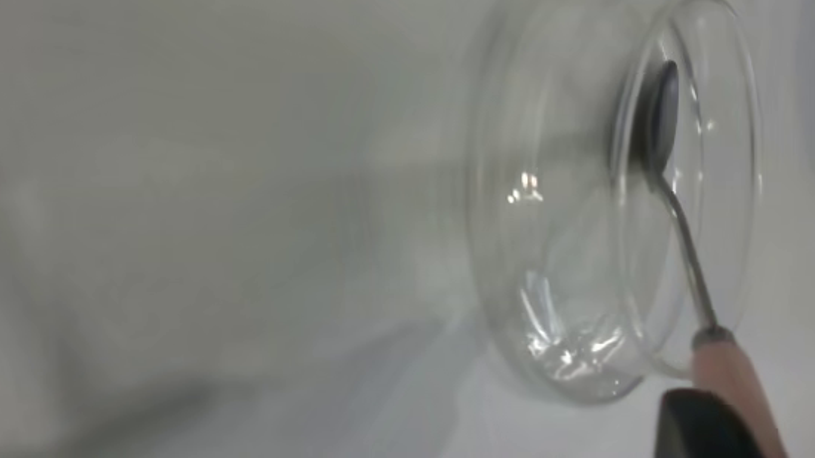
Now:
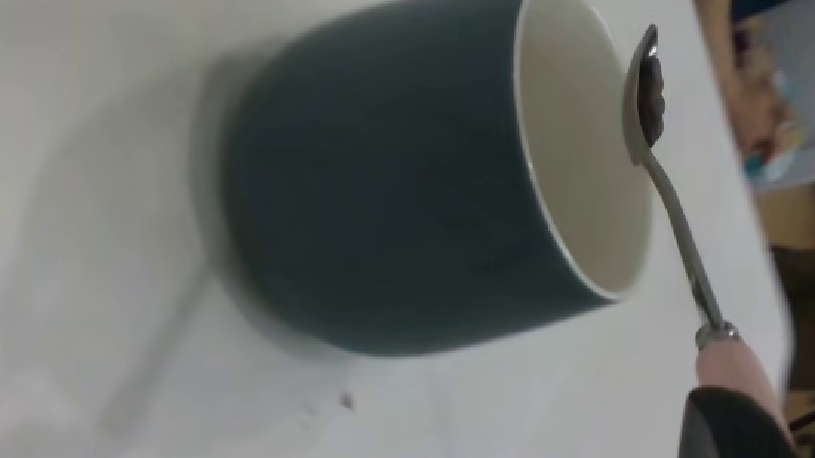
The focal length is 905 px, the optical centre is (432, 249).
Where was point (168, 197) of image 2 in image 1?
out of view
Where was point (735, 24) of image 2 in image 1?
out of view
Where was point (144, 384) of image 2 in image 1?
[801, 114]
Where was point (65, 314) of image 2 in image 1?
[795, 46]
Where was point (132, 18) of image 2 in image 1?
out of view
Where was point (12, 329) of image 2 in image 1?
[784, 35]
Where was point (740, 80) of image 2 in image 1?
out of view
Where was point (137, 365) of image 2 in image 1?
[801, 101]
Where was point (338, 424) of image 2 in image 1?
out of view
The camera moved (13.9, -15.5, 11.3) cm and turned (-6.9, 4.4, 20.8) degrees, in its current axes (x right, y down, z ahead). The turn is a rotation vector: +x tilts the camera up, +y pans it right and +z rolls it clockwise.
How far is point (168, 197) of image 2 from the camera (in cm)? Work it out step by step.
Same point in image 1: out of view, so can't triangulate
Depth ≈ 22.2 cm
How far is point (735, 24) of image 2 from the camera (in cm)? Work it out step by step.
Same point in image 1: out of view, so can't triangulate
Depth ≈ 123.2 cm
